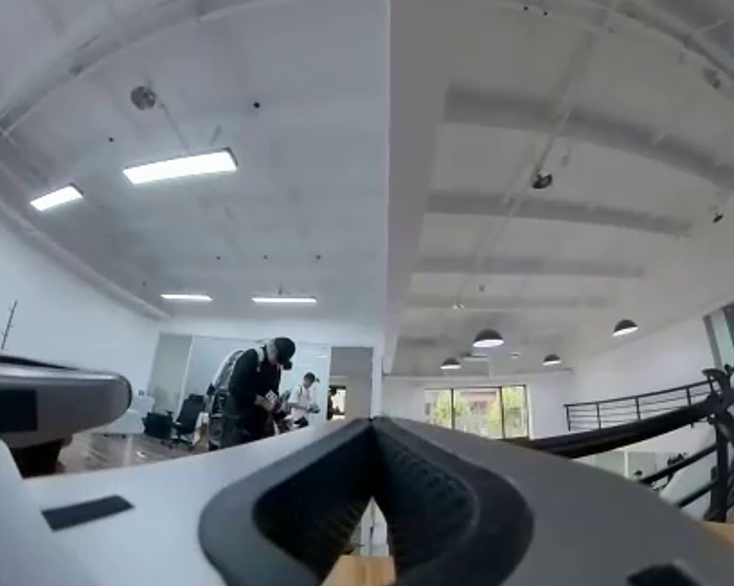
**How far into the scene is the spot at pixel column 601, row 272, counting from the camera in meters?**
It's about 4.69 m away.

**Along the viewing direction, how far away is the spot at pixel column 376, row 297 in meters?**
Its depth is about 6.36 m.

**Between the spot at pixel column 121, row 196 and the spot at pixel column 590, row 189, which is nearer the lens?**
The spot at pixel column 590, row 189 is the nearer one.

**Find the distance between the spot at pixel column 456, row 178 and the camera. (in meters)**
I'd estimate 3.25 m.

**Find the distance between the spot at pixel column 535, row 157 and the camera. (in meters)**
The spot at pixel column 535, row 157 sits about 2.77 m away.

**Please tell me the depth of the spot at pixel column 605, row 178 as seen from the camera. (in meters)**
It's about 2.83 m away.

